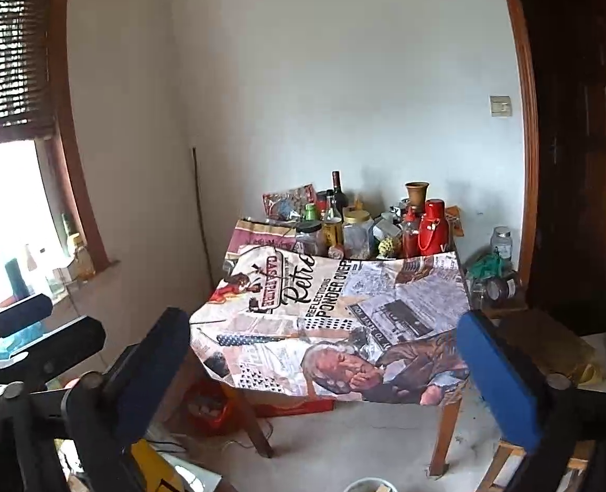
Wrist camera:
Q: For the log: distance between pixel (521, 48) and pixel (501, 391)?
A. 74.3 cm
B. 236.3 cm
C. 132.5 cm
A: C
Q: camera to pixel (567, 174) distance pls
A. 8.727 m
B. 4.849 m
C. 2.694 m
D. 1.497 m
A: D
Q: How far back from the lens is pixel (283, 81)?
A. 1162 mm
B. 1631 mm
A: A
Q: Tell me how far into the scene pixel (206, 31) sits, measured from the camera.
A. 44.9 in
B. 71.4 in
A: A
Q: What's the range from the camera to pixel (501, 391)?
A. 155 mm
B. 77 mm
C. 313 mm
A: B
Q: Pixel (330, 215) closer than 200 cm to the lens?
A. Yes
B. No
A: A
